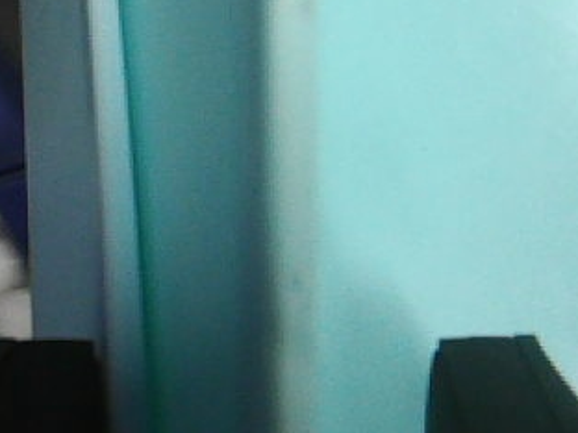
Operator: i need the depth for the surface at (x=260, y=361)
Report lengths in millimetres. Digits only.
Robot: 84
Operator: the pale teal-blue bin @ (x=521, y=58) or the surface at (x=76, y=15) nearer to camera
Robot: surface at (x=76, y=15)
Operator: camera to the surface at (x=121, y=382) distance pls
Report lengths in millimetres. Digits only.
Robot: 98
